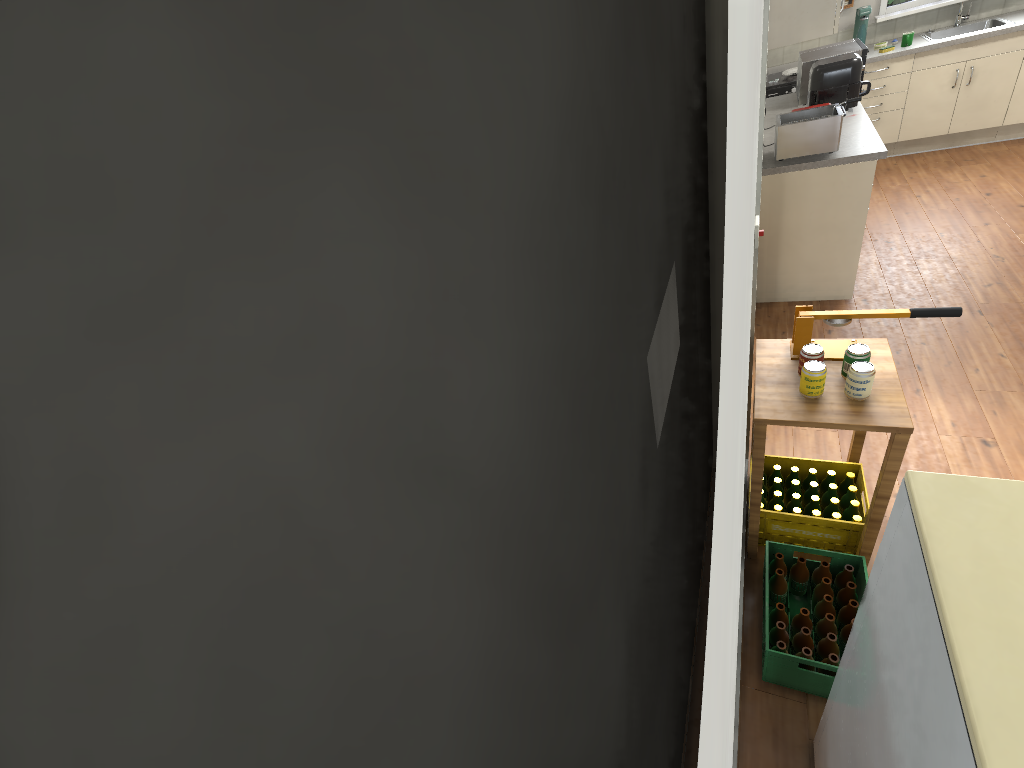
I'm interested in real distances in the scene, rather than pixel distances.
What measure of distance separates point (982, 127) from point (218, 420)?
20.721 feet

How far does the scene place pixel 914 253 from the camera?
3303 mm

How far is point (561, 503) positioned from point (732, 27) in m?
0.412

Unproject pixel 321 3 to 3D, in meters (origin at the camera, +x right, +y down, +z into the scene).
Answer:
(-0.068, -0.135, 0.169)

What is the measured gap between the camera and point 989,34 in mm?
3819

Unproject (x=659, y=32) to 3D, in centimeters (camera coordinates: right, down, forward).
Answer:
(22.5, -53.6, 72.3)

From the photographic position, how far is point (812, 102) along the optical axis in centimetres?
325.0

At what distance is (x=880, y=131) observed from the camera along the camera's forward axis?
14.694 feet

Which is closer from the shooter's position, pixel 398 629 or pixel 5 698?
pixel 5 698

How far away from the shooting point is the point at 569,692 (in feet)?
1.476

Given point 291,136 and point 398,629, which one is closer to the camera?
point 291,136

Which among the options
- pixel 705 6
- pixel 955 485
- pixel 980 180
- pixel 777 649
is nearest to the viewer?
pixel 955 485

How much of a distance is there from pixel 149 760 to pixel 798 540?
2222 mm

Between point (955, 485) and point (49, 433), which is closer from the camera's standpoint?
point (49, 433)

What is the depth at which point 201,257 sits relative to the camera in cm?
13.6

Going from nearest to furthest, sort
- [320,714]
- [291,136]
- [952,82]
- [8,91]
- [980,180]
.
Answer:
1. [8,91]
2. [291,136]
3. [320,714]
4. [980,180]
5. [952,82]

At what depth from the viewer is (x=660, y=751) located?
1.025 meters

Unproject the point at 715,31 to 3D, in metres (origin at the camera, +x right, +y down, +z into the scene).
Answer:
(0.556, -0.963, 1.297)

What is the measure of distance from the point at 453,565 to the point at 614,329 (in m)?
0.364

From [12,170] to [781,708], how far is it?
2085 mm

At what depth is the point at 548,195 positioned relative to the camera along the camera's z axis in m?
0.360

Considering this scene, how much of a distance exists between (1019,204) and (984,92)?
4.626 ft

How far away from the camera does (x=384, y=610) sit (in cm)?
21.1
